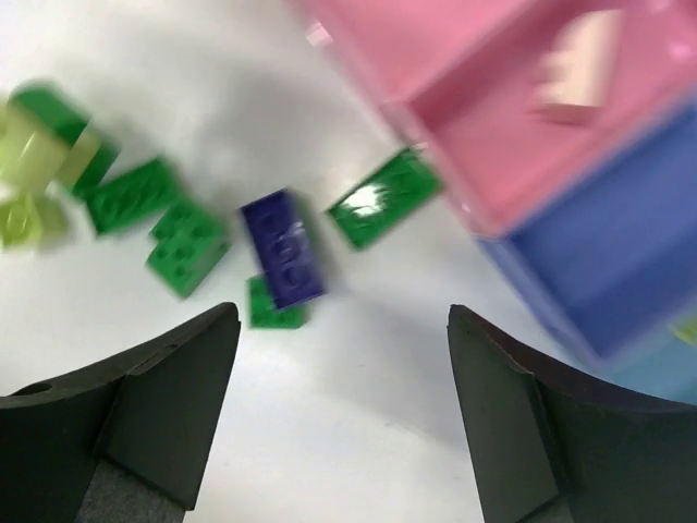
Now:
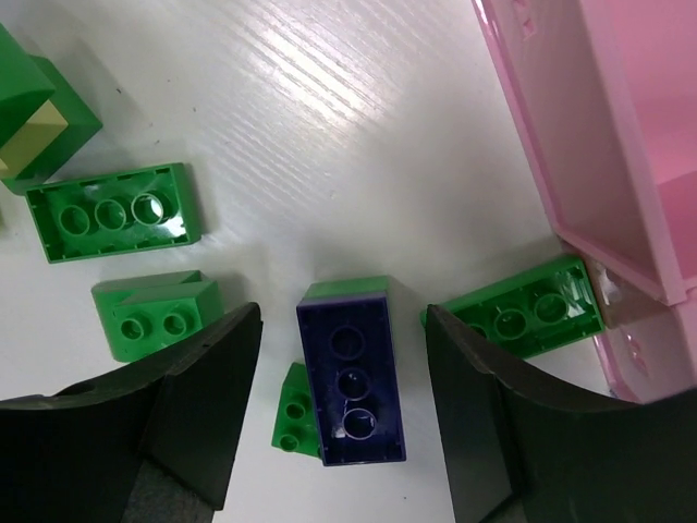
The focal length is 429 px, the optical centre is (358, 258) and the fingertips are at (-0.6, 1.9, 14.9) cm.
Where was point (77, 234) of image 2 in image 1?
[110, 215]
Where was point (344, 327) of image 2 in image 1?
[269, 214]
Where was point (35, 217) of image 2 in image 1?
[91, 213]
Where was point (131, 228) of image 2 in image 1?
[141, 204]
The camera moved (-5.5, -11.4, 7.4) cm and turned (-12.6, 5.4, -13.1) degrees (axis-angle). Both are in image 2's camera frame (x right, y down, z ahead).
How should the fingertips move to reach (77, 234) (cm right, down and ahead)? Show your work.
In image 1: (110, 215)
Lens distortion: small
Without the rotation = (110, 215) rotated by (12.6, -5.4, 13.1) degrees = (64, 42)
Shift in y = 42 - 234 = -192 px
Pixels from centre = 42 - 258 = -216 px
Depth = (focal length × move down - pixels from centre × move ahead) / shift = (429 × (-11.4) - (-216) × 7.4) / (-192) = (-4890.6 - (-1598.4)) / (-192) = -3292.2 / (-192) = 17.1 cm
Right of the camera = (x - centre x) × depth / focal length = (77 - 358) × 17.1 / 429 = -11.2 cm
Down from the camera = (y - centre y) × depth / focal length = (234 - 258) × 17.1 / 429 = -1.0 cm
Offset = (right, down, depth) - fingertips = (-11.2, -1.0, 17.1) - (-0.6, 1.9, 14.9) = (-10.6, -2.9, 2.2) cm
Between the fingers? no
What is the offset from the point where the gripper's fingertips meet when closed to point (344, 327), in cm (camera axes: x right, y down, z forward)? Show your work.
In image 1: (269, 214)
Lens distortion: small
Without the rotation = (269, 214) rotated by (12.6, -5.4, 13.1) degrees = (245, 87)
Shift in y = 87 - 327 = -240 px
Pixels from centre = 87 - 258 = -171 px
Depth = (focal length × move down - pixels from centre × move ahead) / shift = (429 × (-11.4) - (-171) × 7.4) / (-240) = (-4890.6 - (-1265.4)) / (-240) = -3625.2 / (-240) = 15.1 cm
Right of the camera = (x - centre x) × depth / focal length = (344 - 358) × 15.1 / 429 = -0.5 cm
Down from the camera = (y - centre y) × depth / focal length = (327 - 258) × 15.1 / 429 = 2.4 cm
Offset = (right, down, depth) - fingertips = (-0.5, 2.4, 15.1) - (-0.6, 1.9, 14.9) = (0.1, 0.5, 0.2) cm
Between the fingers? yes
